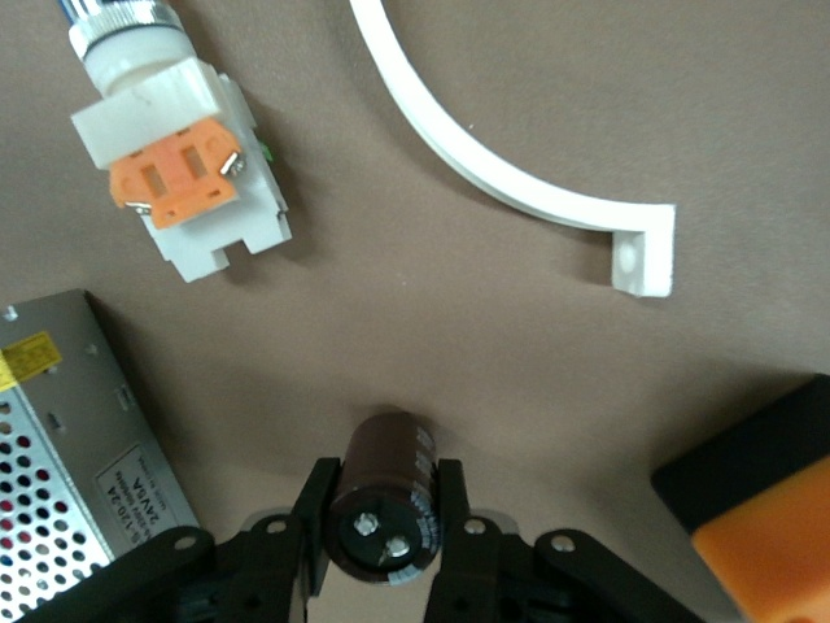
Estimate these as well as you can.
**Question:** Does the capacitor at (384, 501) measure less than 4 centimetres from side to side?
[a] No
[b] Yes
**Answer:** b

**Question:** What is the length of the capacitor at (384, 501) at its widest or tallest, whichever is longer?
[a] 5.0 centimetres
[b] 2.6 centimetres
**Answer:** a

